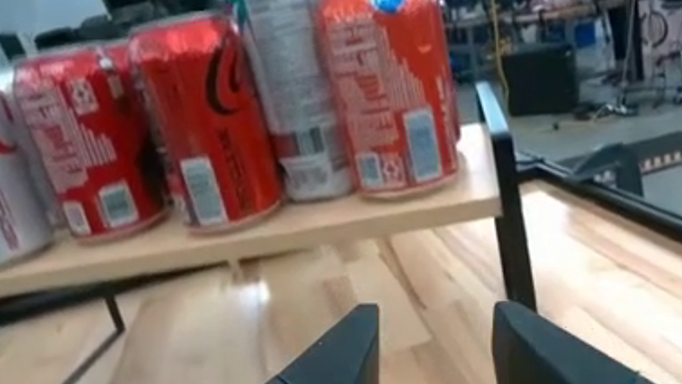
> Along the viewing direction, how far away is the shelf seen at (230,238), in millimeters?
348 mm
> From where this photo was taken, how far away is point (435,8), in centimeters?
32.4 cm
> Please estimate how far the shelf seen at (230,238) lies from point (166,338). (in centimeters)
28.0 cm
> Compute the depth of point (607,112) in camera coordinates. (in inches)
166.5 in
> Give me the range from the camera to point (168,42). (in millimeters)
329 mm
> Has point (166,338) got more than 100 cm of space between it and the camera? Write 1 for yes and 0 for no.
0
